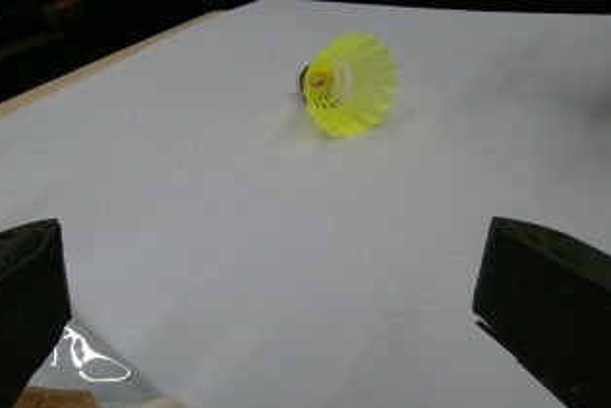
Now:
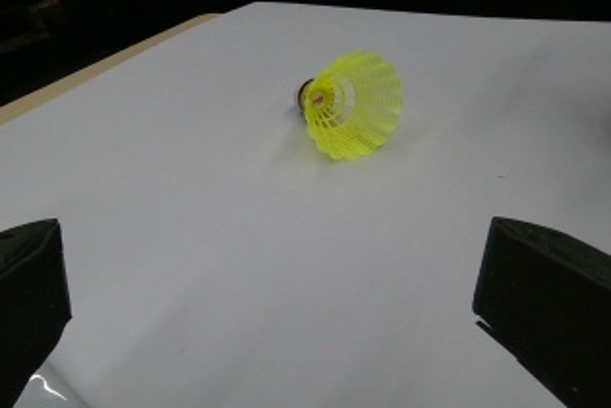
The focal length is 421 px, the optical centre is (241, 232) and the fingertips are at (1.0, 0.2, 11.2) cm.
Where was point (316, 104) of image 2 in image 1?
[317, 87]
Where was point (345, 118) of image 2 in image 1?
[344, 100]
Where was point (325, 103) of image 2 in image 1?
[326, 86]
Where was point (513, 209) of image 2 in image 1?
[503, 185]
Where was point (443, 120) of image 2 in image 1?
[438, 103]
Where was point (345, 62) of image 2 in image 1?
[342, 45]
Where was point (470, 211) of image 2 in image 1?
[462, 186]
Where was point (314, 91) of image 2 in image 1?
[314, 75]
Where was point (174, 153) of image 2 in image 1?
[181, 132]
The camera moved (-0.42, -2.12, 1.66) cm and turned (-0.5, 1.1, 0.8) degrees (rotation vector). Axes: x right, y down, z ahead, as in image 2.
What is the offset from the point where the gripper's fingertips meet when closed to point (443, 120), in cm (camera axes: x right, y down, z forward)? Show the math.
Match in image 1: (438, 103)
Lens distortion: small
With the camera's turn undone = (438, 103) rotated by (0.5, -1.1, -0.8) degrees = (427, 97)
Parallax in y = 97 - 120 = -23 px
Pixels from centre = 97 - 232 = -135 px
Depth = (focal length * move down - pixels from centre * move ahead) / parallax = (421 * (-2.12) - (-135) * 1.66) / (-23) = (-892.52 - (-224.1)) / (-23) = -668.42 / (-23) = 29.1 cm
Right of the camera = (x - centre x) * depth / focal length = (443 - 241) * 29.1 / 421 = 14.0 cm
Down from the camera = (y - centre y) * depth / focal length = (120 - 232) * 29.1 / 421 = -7.7 cm
Offset = (right, down, depth) - fingertips = (14.0, -7.7, 29.1) - (1.0, 0.2, 11.2) = (13.0, -7.9, 17.9) cm
If I closed now, would that point be between the fingertips? no
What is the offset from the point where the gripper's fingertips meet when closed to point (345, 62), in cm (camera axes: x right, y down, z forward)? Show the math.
Match in image 1: (342, 45)
Lens distortion: small
With the camera's turn undone = (342, 45) rotated by (0.5, -1.1, -0.8) degrees = (331, 40)
Parallax in y = 40 - 62 = -22 px
Pixels from centre = 40 - 232 = -192 px
Depth = (focal length * move down - pixels from centre * move ahead) / parallax = (421 * (-2.12) - (-192) * 1.66) / (-22) = (-892.52 - (-318.72)) / (-22) = -573.8 / (-22) = 26.1 cm
Right of the camera = (x - centre x) * depth / focal length = (345 - 241) * 26.1 / 421 = 6.4 cm
Down from the camera = (y - centre y) * depth / focal length = (62 - 232) * 26.1 / 421 = -10.5 cm
Offset = (right, down, depth) - fingertips = (6.4, -10.5, 26.1) - (1.0, 0.2, 11.2) = (5.4, -10.7, 14.9) cm
If I closed now, would that point be between the fingertips? no
